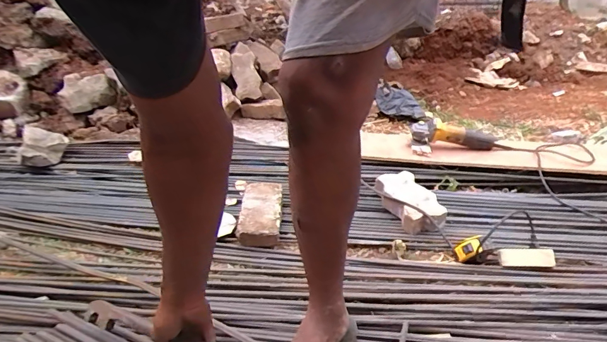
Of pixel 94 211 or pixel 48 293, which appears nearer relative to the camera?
pixel 48 293

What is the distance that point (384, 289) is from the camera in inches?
37.05

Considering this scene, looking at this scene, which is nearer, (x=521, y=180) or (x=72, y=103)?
(x=521, y=180)

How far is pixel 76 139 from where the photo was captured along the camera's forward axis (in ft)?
5.22

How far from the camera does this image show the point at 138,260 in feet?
3.43

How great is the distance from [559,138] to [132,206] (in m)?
1.75

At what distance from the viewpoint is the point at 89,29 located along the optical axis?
302 millimetres

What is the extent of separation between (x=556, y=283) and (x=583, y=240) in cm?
19.5

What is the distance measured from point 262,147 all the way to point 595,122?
163.3 centimetres

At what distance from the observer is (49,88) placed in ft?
5.74

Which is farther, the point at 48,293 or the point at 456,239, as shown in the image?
the point at 456,239

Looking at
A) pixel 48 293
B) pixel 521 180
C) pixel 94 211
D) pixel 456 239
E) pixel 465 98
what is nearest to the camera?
pixel 48 293

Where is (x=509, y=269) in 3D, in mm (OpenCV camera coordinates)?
(510, 243, 1019)

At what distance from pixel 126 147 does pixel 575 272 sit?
1.48 metres

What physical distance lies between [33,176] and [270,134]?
2.732ft

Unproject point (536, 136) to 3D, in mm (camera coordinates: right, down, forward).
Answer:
(1061, -157, 1876)

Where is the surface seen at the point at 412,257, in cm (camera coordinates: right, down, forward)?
(28.2, 22.4, 106.7)

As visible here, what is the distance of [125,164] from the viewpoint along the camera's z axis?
1.47 metres

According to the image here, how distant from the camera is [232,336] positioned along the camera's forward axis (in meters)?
0.74

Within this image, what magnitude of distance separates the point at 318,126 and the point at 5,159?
1.49 meters

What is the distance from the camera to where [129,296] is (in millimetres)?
898

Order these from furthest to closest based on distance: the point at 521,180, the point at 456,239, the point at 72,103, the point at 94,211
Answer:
the point at 72,103 > the point at 521,180 > the point at 94,211 > the point at 456,239

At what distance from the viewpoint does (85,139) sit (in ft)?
5.29
